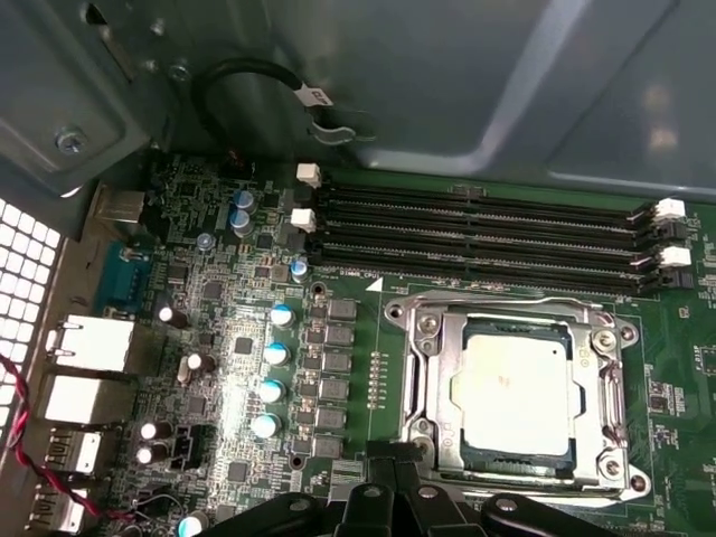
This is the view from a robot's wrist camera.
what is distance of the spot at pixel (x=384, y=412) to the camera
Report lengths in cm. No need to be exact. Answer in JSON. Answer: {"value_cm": 17}
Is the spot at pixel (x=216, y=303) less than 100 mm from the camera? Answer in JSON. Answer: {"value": false}
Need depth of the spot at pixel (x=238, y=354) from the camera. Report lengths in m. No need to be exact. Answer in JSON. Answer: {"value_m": 0.17}
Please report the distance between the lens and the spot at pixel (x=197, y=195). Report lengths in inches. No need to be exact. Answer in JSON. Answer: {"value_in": 8}
